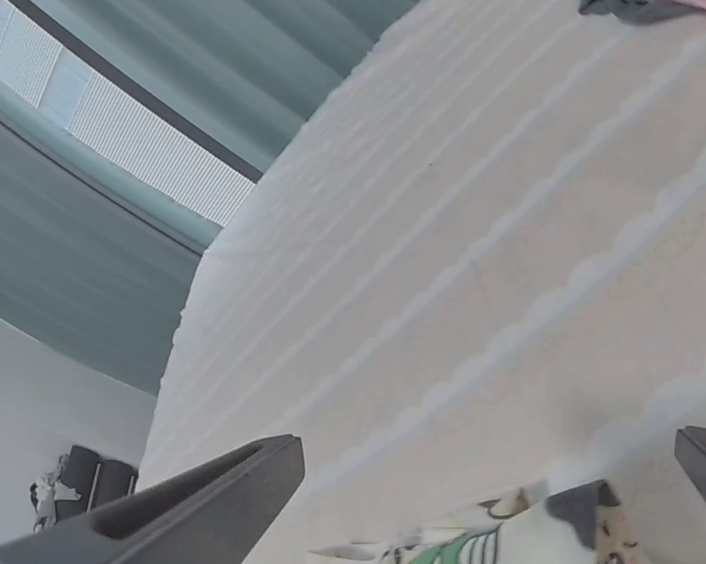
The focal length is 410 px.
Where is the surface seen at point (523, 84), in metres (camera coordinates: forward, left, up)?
(0.306, -0.140, 0.170)

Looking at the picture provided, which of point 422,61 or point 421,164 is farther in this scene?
point 422,61

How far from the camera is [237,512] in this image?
0.258 feet

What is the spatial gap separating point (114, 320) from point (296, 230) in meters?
1.82

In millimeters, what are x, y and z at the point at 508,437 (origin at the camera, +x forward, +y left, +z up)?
(179, -69, -75)

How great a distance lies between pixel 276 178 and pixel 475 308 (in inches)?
34.38

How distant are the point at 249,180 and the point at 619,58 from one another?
5.340ft

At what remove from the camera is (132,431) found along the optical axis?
219.1cm

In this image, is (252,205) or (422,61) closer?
(422,61)

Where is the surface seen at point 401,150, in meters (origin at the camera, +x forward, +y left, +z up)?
(0.454, -0.051, 0.149)

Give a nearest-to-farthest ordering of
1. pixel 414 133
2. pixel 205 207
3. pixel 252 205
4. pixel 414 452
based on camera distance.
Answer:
1. pixel 414 452
2. pixel 414 133
3. pixel 252 205
4. pixel 205 207

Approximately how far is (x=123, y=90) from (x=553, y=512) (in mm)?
1823

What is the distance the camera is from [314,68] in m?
1.34

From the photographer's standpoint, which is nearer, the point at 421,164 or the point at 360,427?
the point at 360,427

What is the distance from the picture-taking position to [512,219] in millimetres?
243

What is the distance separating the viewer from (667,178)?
0.16 m

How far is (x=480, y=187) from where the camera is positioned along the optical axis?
288 millimetres

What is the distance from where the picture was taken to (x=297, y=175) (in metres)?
0.84

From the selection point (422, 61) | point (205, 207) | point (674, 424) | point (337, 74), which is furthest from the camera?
point (205, 207)

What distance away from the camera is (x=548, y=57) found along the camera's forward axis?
0.29 m

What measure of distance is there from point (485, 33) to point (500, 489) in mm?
487

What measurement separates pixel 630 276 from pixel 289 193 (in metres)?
0.72

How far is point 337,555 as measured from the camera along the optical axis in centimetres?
23.9
